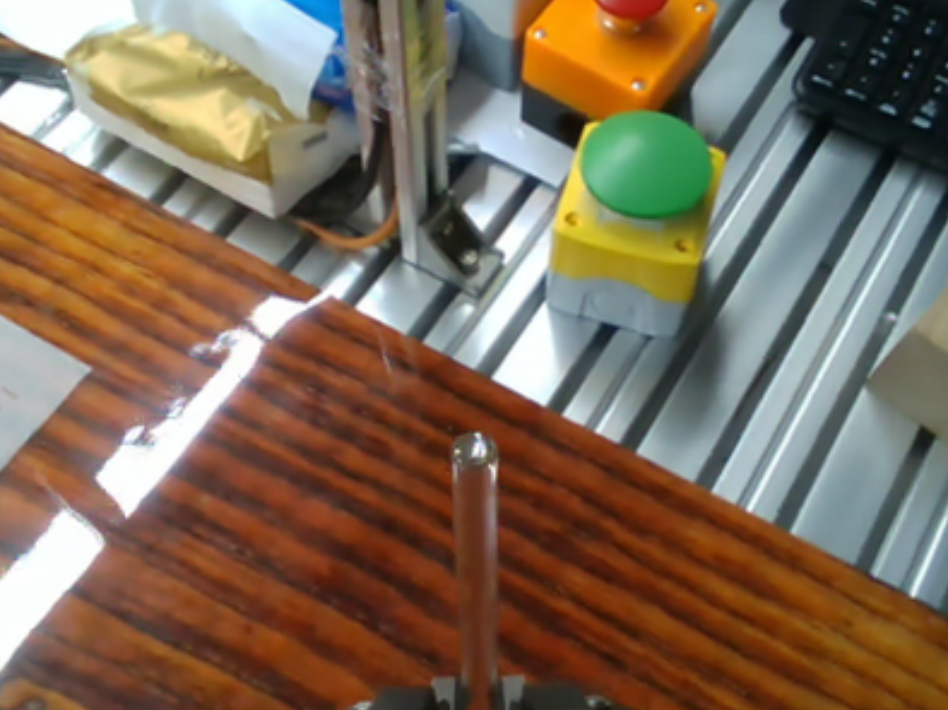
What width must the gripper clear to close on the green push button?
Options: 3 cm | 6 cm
6 cm
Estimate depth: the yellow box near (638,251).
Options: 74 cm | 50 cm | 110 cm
50 cm
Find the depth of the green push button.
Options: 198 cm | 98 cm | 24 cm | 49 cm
49 cm
